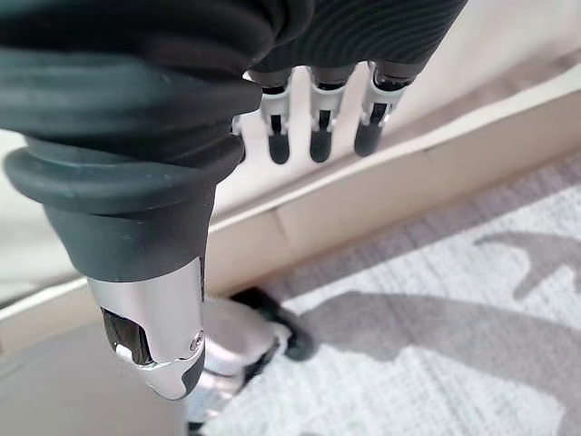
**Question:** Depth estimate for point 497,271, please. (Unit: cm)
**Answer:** 56.7cm

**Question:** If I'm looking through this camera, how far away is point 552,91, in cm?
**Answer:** 37.4cm

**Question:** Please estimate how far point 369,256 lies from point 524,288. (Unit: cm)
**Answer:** 29.7cm

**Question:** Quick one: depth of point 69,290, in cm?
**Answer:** 36.7cm

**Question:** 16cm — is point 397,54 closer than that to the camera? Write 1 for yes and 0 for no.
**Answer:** 1

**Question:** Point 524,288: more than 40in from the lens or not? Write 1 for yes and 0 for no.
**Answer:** 0

